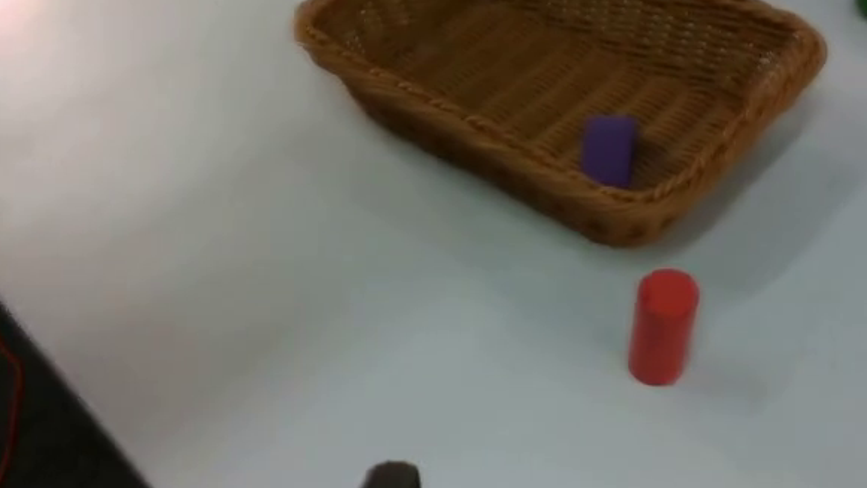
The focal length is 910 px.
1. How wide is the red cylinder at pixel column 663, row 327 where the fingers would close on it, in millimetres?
It measures about 27 millimetres.
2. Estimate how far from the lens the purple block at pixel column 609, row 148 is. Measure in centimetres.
It's 53.2 centimetres away.
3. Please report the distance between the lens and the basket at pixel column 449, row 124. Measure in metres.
It's 0.519 metres away.
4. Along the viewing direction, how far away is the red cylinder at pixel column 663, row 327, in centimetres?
Approximately 42.4 centimetres.
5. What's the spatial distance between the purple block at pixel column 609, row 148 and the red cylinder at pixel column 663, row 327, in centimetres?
Roughly 14.7 centimetres.
